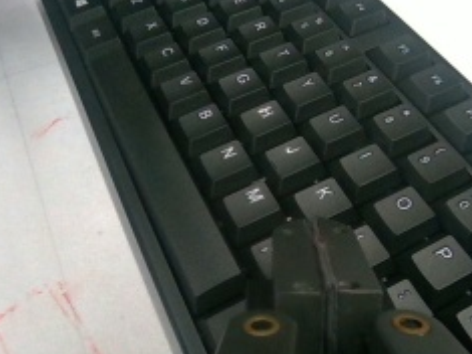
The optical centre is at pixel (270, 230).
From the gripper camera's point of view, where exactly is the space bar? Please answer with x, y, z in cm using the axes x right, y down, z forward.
(-1.9, 1.0, 12.3)

